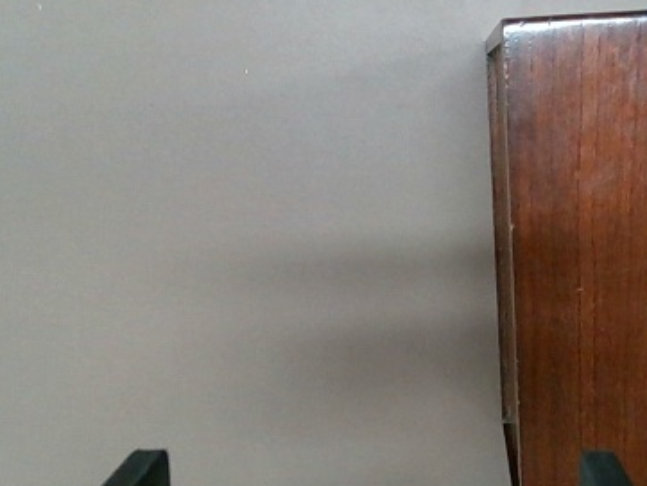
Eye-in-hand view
Determine whether the spot at (185, 443) or the spot at (203, 13) is closer to the camera.

the spot at (203, 13)

The spot at (203, 13) is how far from the spot at (42, 373), in inches?

14.2 inches

Where along the depth axis is the spot at (407, 138), counting from the camera, in inches?

22.7 inches

What's the z-distance of the spot at (226, 427) from the camera, in inches?

26.1 inches

What is the depth value of the spot at (445, 298), in inches?

23.7 inches

Tell me the distance between the camera and the spot at (42, 373). [inches]

26.8 inches

distance from the spot at (185, 443) to the spot at (445, 298), in inches?

10.9 inches

